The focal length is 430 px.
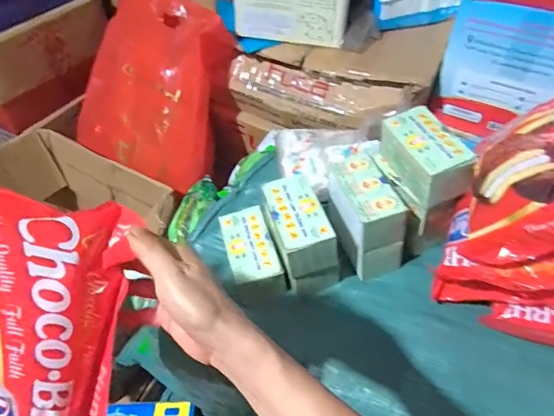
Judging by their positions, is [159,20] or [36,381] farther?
[159,20]

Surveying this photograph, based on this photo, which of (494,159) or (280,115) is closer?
(494,159)

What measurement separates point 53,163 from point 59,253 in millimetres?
878

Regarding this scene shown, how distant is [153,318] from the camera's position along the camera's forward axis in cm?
36.2

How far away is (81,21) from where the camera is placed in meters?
1.156

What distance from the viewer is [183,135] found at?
3.317 feet

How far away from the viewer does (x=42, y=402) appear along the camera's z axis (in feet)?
1.048

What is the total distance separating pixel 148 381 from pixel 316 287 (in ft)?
1.968

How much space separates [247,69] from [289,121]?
0.159 meters

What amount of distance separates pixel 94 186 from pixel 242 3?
616mm

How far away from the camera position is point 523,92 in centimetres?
82.9

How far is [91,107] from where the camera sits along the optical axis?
1.177 metres

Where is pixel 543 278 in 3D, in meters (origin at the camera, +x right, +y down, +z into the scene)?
(0.319, 0.084, 0.518)

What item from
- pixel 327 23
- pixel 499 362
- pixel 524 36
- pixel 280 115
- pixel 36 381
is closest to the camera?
pixel 36 381

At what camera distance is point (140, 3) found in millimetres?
1023

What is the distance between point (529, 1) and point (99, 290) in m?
0.803

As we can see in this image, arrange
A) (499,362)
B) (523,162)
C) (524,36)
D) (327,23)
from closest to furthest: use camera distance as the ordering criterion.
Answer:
(523,162) → (499,362) → (524,36) → (327,23)

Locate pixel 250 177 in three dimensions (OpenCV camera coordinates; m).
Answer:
(-0.053, -0.060, 0.869)

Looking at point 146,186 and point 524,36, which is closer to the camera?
point 524,36

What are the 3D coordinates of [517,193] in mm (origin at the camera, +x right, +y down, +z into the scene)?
(268, -17, 484)

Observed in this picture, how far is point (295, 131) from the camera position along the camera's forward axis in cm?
88.8

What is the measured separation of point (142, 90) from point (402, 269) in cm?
73.2

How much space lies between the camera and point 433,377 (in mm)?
618
